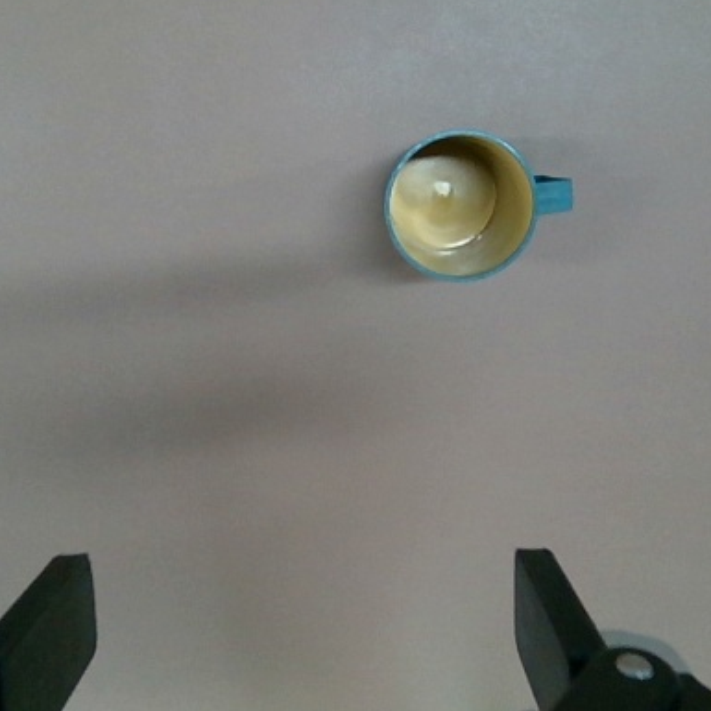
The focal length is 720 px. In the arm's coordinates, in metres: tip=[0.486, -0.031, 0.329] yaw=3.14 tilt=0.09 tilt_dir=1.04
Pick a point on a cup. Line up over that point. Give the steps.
Cup: at (462, 204)
Where the gripper would land: (354, 294)
Error right in the picture ≈ 0.074 m
Error up in the picture ≈ 0.061 m
Picture right, in the arm's axes = (cos(yaw), sin(yaw)) = (cos(3.14), sin(3.14)) = (-1.000, 0.002)
Picture up, in the arm's axes = (-sin(yaw), cos(yaw)) = (-0.002, -1.000)
Move = error right × picture right + error up × picture up = 0.074 × (-1.000, 0.002) + 0.061 × (-0.002, -1.000) = (-0.074, -0.061) m
Goal = tip + move = (0.486, -0.031) + (-0.074, -0.061) = (0.412, -0.092) m
Length of the move = √((-0.074)² + (-0.061)²) = 0.096 m
Lined up to begin with (within 0.02 m)? 0.096 ≥ 0.02, so no
